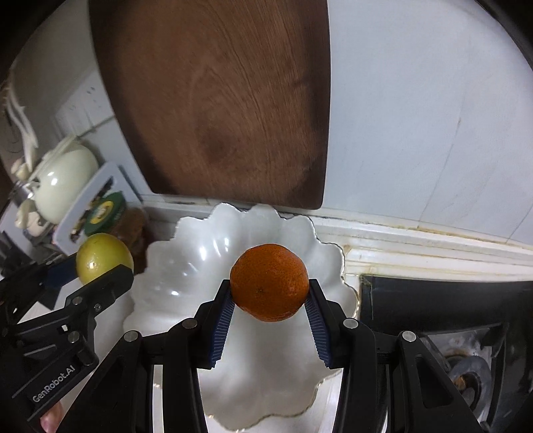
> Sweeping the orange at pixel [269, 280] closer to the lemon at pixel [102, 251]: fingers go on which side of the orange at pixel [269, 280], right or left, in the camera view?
right
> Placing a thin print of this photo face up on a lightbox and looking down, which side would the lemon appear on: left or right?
left
